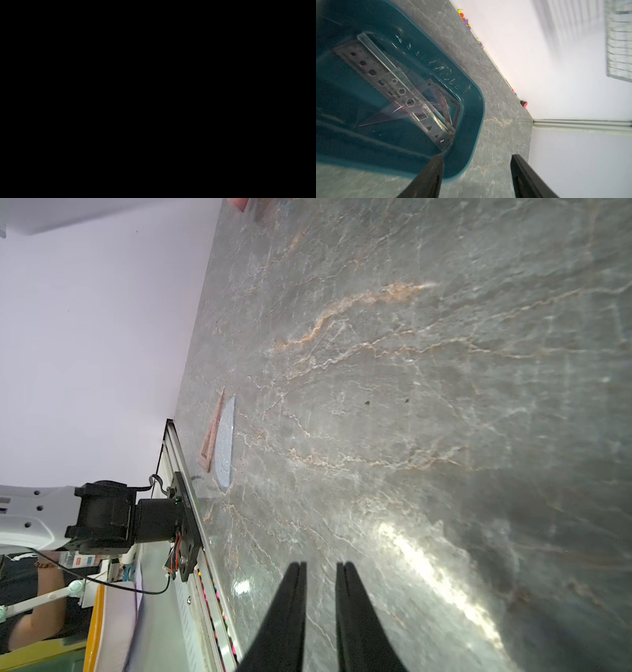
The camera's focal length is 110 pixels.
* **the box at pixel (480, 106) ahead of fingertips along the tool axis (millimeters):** 142
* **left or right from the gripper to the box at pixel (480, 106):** right
